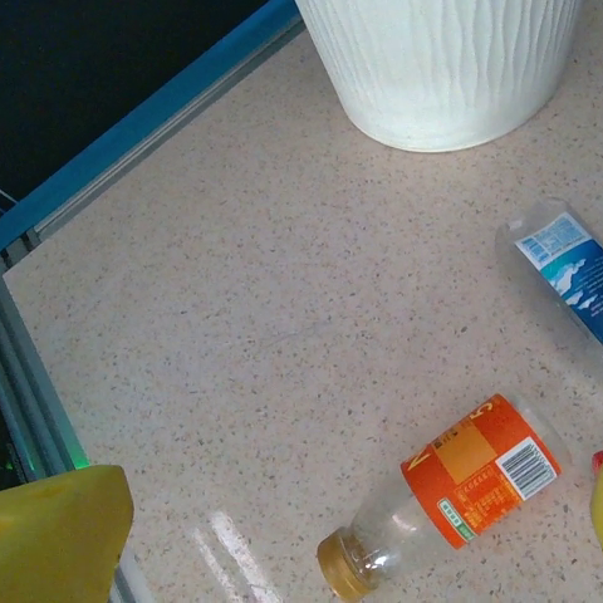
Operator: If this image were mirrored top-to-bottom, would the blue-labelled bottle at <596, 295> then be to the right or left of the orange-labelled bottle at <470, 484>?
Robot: right
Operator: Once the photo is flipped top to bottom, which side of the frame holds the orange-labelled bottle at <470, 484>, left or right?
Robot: right
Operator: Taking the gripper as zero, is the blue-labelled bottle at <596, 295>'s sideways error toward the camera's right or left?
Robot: right
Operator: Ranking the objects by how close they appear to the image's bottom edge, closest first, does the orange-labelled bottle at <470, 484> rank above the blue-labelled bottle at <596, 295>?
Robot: yes
